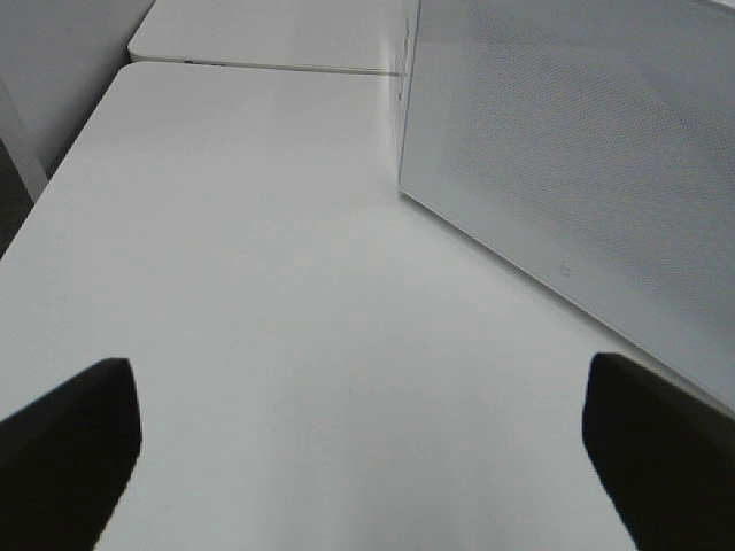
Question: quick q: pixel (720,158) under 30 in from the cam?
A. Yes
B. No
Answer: A

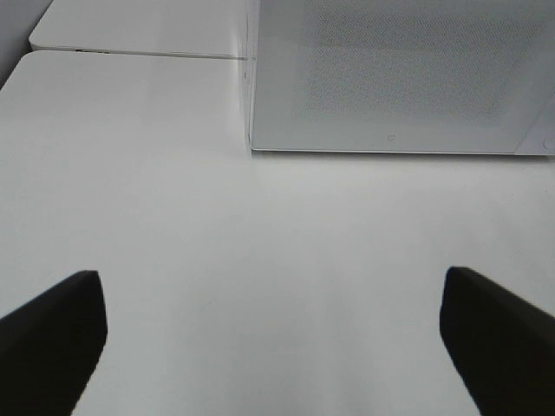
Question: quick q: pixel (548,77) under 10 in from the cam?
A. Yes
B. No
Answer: B

